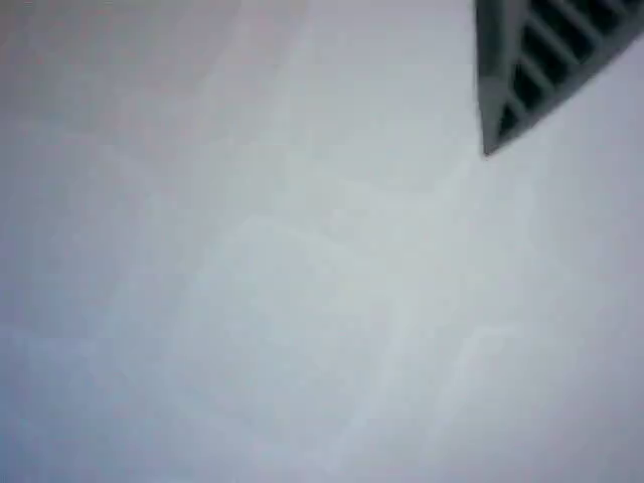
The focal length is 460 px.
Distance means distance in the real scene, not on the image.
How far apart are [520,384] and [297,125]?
193mm

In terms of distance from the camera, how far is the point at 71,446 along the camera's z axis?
26.2 centimetres

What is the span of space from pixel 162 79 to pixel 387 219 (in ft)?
0.451

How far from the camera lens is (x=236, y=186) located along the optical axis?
24.3cm

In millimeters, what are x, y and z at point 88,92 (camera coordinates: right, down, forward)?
(-113, -73, 233)

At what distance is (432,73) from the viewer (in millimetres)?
237

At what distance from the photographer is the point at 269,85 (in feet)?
0.773

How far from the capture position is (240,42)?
23.2 centimetres

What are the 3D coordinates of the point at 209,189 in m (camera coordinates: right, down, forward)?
(-0.054, -0.024, 0.243)

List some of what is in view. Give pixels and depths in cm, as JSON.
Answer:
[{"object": "paper", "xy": [302, 302], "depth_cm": 25.3}]

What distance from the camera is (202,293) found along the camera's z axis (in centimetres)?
25.1

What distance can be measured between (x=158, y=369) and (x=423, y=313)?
151mm

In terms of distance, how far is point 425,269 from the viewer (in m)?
0.252

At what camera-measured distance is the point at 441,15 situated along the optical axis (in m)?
0.233

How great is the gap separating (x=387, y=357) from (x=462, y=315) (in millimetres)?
48
